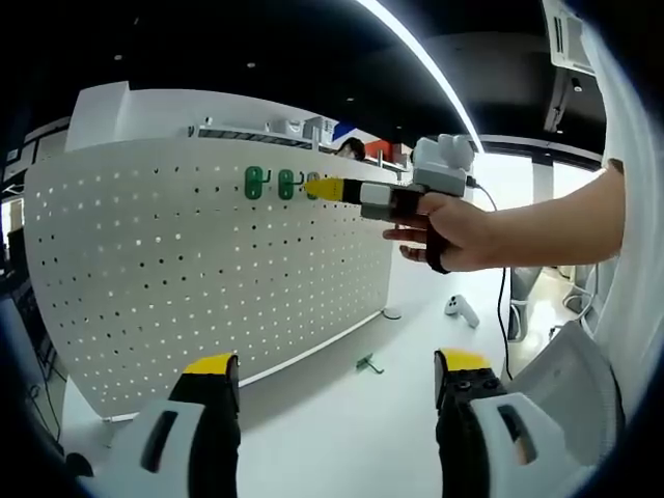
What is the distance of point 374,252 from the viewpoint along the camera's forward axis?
50.0 centimetres

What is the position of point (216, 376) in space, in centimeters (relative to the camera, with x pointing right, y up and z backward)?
(-5.2, -5.4, -7.5)

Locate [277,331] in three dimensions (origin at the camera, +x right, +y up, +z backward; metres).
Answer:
(-0.095, -0.130, -0.341)

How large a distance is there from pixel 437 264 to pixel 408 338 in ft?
0.935

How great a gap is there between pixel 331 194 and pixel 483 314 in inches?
23.59

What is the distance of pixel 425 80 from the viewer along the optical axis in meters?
2.219

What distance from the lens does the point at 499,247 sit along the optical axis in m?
0.176

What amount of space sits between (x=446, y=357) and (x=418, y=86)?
12.058ft

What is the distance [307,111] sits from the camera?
9.621 ft

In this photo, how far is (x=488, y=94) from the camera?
212.9 centimetres

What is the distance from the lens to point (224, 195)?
240 millimetres

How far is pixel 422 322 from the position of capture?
1.732ft

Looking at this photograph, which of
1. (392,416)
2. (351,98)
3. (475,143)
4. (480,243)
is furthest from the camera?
(475,143)

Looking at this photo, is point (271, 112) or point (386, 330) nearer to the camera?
point (386, 330)

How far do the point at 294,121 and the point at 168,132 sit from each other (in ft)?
5.214

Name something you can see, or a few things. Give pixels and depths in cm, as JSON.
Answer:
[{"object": "white pegboard", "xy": [156, 259], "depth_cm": 19.0}]

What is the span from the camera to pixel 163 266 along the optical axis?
19.8 centimetres

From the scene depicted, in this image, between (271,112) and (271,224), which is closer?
(271,224)
